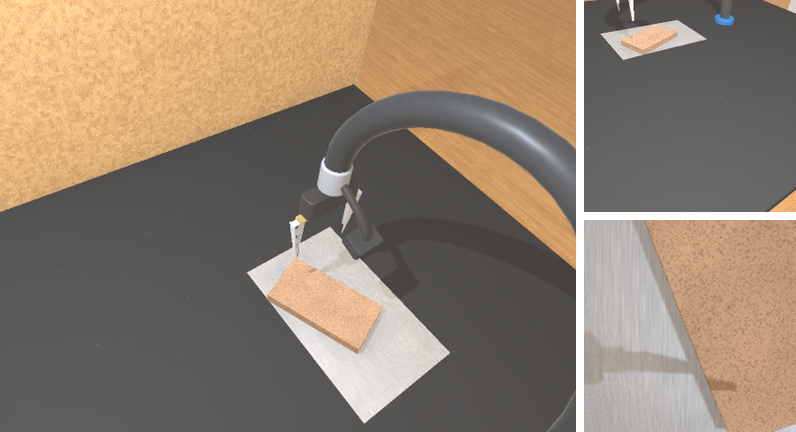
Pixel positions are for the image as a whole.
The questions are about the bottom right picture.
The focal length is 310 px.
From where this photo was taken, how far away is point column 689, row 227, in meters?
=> 0.155 meters.
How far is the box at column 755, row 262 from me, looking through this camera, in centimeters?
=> 15.8 centimeters.
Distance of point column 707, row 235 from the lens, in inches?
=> 6.1 inches.
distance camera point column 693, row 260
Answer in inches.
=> 6.3 inches.
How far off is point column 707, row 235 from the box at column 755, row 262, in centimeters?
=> 2.9 centimeters.
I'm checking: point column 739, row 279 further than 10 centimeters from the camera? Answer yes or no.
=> Yes.
